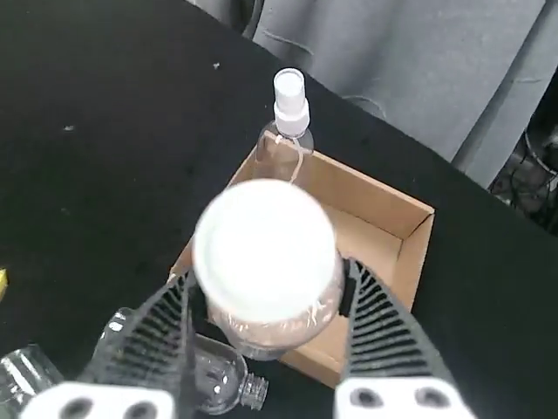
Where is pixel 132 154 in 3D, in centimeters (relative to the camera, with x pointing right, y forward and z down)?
(-12.6, 35.3, -4.4)

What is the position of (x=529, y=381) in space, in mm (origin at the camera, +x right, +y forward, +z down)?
(200, 308, 138)

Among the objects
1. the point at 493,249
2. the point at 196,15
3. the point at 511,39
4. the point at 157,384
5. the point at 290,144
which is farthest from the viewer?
the point at 511,39

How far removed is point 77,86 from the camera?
37.9 centimetres

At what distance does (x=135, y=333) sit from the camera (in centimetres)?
9.4

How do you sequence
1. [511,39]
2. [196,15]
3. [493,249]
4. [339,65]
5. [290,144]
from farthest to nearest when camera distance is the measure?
[339,65] → [511,39] → [196,15] → [493,249] → [290,144]

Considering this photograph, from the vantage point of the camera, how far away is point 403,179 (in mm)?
382

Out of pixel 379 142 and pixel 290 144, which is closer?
pixel 290 144

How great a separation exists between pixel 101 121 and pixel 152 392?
338 mm

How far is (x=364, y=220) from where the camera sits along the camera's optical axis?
0.358 metres

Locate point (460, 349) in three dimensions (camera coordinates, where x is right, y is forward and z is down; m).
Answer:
(0.147, 0.313, 0.114)

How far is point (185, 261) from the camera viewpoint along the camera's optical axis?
11.12 inches

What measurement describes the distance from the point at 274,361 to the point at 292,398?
0.027m

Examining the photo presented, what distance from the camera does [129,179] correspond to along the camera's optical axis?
341 mm

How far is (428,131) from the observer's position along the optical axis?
2.137 feet

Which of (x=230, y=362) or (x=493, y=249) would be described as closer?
(x=230, y=362)

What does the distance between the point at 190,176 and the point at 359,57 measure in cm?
38.5

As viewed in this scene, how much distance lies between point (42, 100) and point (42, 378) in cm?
24.8

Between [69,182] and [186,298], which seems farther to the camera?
[69,182]

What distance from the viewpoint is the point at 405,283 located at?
0.297 metres

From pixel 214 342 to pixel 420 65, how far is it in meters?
0.506

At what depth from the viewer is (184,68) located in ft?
1.343

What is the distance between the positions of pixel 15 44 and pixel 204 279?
417mm
